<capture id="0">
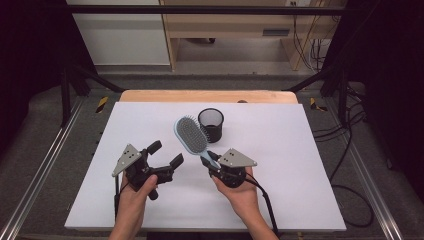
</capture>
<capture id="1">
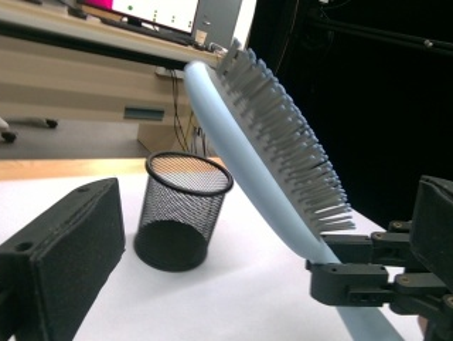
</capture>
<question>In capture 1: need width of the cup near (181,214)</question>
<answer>~0.073 meters</answer>
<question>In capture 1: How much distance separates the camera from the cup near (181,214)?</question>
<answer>~0.286 meters</answer>
